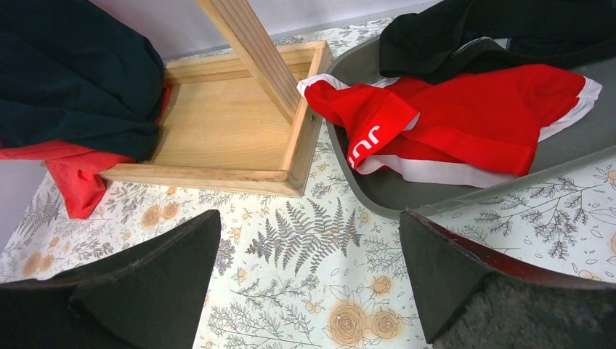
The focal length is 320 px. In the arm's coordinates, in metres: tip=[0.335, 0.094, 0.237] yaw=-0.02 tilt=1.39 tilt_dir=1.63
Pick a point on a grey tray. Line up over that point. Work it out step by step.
Grey tray: pixel (580, 145)
Where the gripper would land: (390, 288)
Gap right in the image ≈ 0.214 m
Gap up in the image ≈ 0.131 m
Image right, in the arm's axes = (cos(yaw), sin(yaw)) = (cos(-0.02), sin(-0.02)) = (1.000, -0.020)
Image up, in the arm's axes = (-sin(yaw), cos(yaw)) = (0.020, 1.000)
Move = gap right × image right + gap up × image up = 0.214 × (1.000, -0.020) + 0.131 × (0.020, 1.000) = (0.217, 0.127) m
Target = tip + move = (0.335, 0.094) + (0.217, 0.127) = (0.552, 0.221) m
Distance to move = √(0.217² + 0.127²) = 0.251 m
Lined up before the move (within 0.02 m)? 0.251 ≥ 0.02, so no
